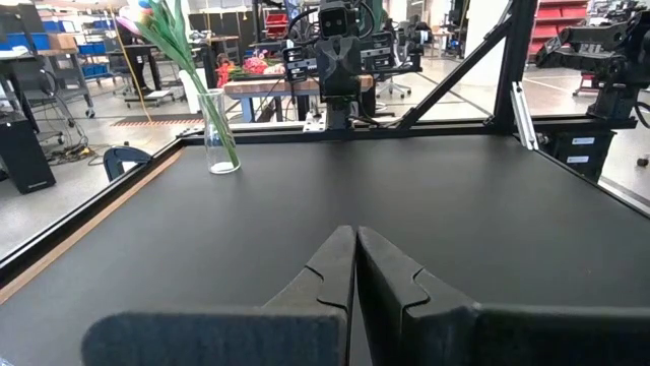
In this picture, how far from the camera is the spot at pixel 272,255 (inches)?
15.0 inches
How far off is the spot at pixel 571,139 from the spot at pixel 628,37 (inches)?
8.5 inches
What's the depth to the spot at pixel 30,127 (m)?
2.763 meters
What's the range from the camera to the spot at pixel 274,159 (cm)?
66.0 centimeters
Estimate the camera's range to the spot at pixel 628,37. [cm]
65.3 centimeters
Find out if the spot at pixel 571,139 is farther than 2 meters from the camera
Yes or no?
no
